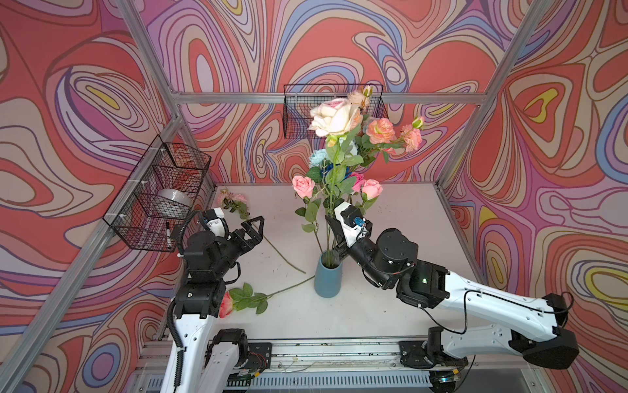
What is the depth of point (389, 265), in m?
0.419
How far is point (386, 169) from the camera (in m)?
1.243
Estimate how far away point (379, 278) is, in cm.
46.9
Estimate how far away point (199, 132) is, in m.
1.043
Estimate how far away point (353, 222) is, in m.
0.452
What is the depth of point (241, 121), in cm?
101.9
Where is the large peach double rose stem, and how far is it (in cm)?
(381, 135), 66.7 cm
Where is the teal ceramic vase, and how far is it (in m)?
(327, 284), 0.891 m
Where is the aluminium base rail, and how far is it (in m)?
(354, 366), 0.738 m
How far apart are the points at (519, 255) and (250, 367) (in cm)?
93.0
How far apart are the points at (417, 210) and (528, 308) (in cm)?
74.4
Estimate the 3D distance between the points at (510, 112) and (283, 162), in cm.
92.0
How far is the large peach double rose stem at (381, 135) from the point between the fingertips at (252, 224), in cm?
44.5
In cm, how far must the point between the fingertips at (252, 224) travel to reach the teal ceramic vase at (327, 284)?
37.7
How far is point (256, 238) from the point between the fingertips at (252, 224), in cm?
10.5
